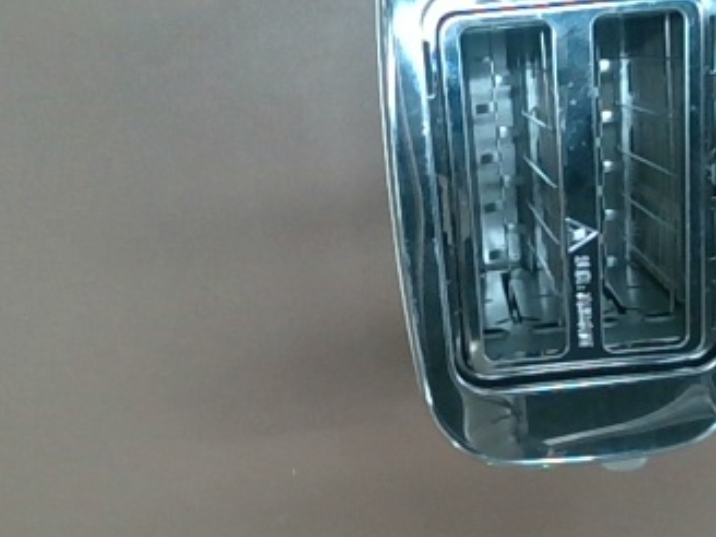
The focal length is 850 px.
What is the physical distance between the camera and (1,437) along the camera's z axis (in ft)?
1.94

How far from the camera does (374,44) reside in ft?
1.67

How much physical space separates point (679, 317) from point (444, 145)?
5.24 inches

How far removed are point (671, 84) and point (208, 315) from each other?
0.33 metres

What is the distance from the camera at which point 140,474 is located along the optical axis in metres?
0.59

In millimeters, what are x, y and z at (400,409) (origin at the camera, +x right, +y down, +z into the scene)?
(29, 95, 564)

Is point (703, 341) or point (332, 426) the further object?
point (332, 426)

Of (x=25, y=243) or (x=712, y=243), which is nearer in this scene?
(x=712, y=243)

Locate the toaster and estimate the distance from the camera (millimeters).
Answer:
[573,276], 348 millimeters

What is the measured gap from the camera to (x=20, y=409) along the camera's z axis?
58.6 centimetres

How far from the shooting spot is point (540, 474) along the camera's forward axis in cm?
56.8

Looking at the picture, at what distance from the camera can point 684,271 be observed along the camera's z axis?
1.167 ft

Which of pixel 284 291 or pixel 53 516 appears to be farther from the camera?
pixel 53 516

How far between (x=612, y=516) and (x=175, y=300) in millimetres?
332

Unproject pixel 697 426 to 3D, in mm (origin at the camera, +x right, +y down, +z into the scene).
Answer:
(150, 70, 360)

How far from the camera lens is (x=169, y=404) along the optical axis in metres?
0.58

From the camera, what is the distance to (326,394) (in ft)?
1.86

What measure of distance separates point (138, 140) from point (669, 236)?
0.33 m
